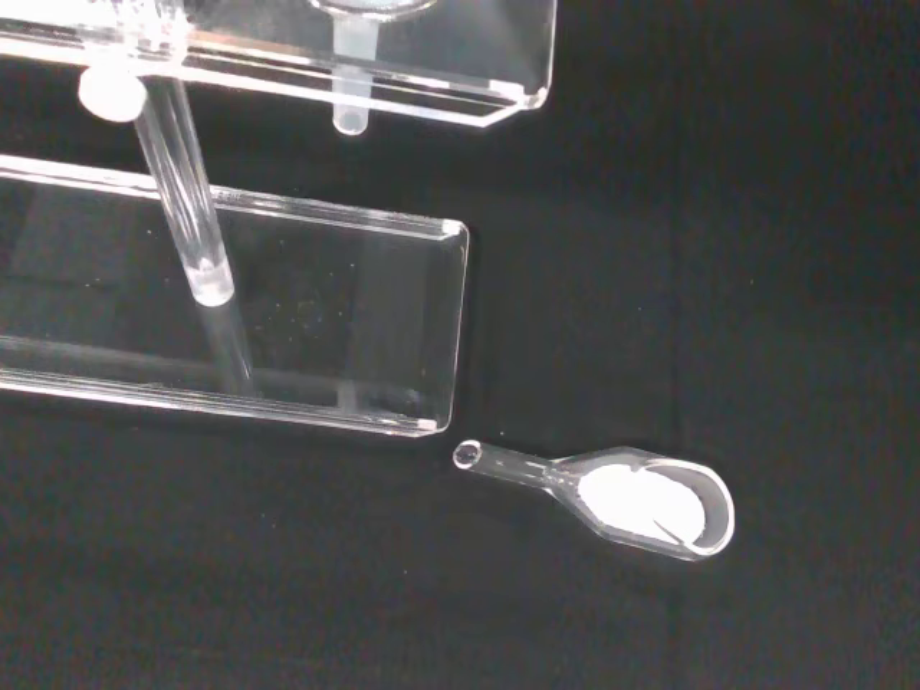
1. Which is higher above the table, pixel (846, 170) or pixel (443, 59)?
pixel (443, 59)
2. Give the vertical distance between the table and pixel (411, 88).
approx. 7.2 inches
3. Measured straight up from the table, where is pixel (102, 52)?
approx. 7.0 inches
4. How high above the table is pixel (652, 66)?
approx. 0.0 inches
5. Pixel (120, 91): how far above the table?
approx. 6.2 inches
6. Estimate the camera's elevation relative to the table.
approx. 12.9 inches
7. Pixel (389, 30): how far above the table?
approx. 7.3 inches
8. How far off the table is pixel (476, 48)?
approx. 7.3 inches
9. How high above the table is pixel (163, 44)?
approx. 7.2 inches
